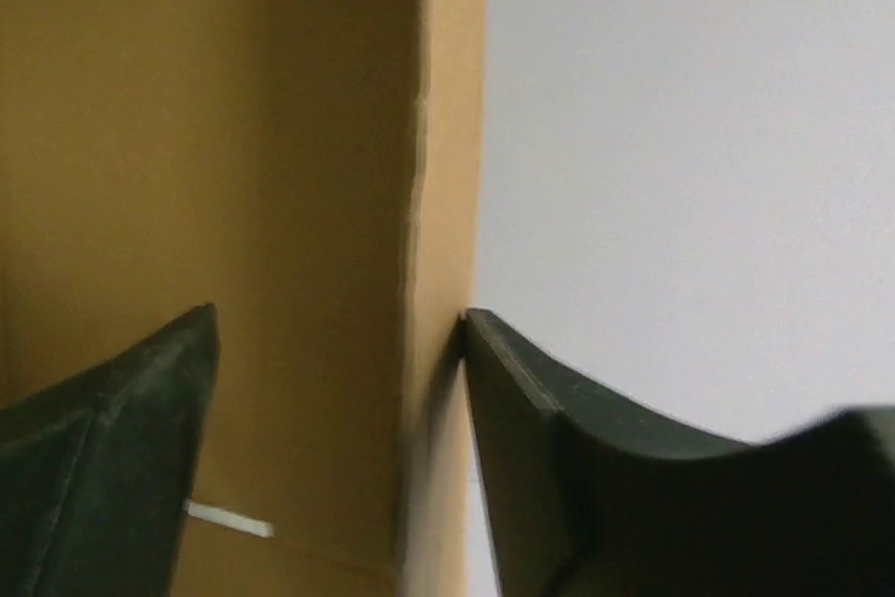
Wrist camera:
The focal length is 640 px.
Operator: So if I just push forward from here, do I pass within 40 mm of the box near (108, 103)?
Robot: No.
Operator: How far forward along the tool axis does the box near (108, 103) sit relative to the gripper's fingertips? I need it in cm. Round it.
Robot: 7 cm.
